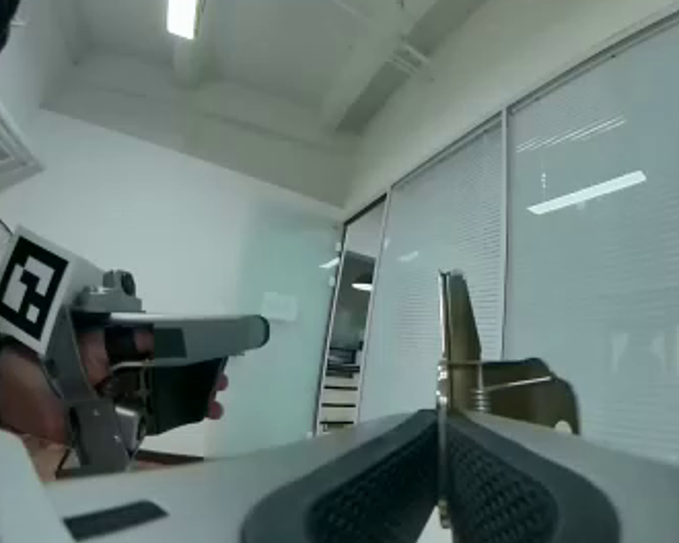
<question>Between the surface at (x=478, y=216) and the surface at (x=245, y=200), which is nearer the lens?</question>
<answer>surface at (x=478, y=216)</answer>
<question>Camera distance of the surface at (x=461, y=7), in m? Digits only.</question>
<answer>1.96</answer>
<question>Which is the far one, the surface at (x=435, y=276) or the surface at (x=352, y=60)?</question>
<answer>surface at (x=352, y=60)</answer>
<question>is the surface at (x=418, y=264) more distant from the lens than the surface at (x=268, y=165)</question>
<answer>No</answer>
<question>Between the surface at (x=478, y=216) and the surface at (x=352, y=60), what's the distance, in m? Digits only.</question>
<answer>2.44</answer>
